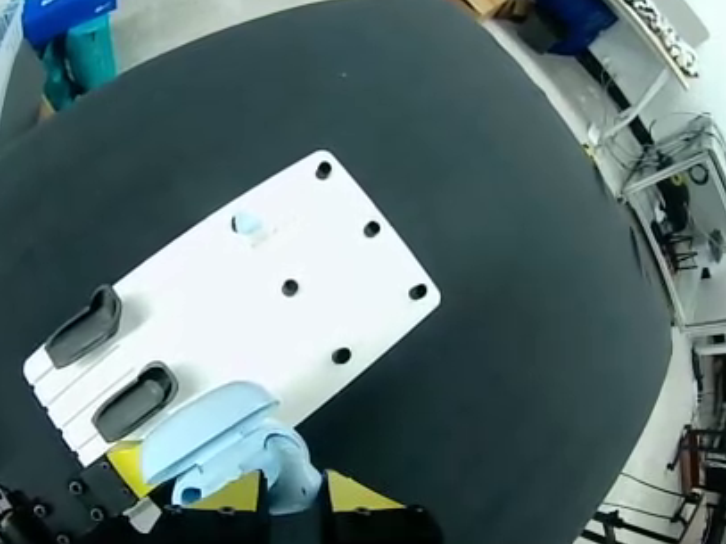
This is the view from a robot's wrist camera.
is the camera less than 20 cm away from the spot at pixel (x=512, y=188)
True or false?
False.

What's the depth to the spot at pixel (x=571, y=159)? Answer in cm. Use a full sentence.
The spot at pixel (x=571, y=159) sits 44.4 cm from the camera.

which is deeper the spot at pixel (x=165, y=136) or the spot at pixel (x=546, y=82)
Use a full sentence.
Looking at the spot at pixel (x=165, y=136) and the spot at pixel (x=546, y=82), the one further back is the spot at pixel (x=546, y=82).

I want to know how far the white board located at (x=307, y=266) is from the camera. Answer in cm. Use a full sentence.
Looking through the camera, the white board located at (x=307, y=266) is about 27.3 cm away.

How much distance separates the camera from the spot at pixel (x=97, y=216)? Answer in cm. Use a full sentence.
The spot at pixel (x=97, y=216) is at a depth of 23.7 cm.

From the camera, how far is the spot at pixel (x=27, y=202)? Answer in cm. Use a full sentence.
The depth of the spot at pixel (x=27, y=202) is 21.8 cm.

How far off is the spot at pixel (x=389, y=295) from whoever took this picture? Answer in cm. Use a full sentence.
The distance between the lens and the spot at pixel (x=389, y=295) is 29.0 cm.

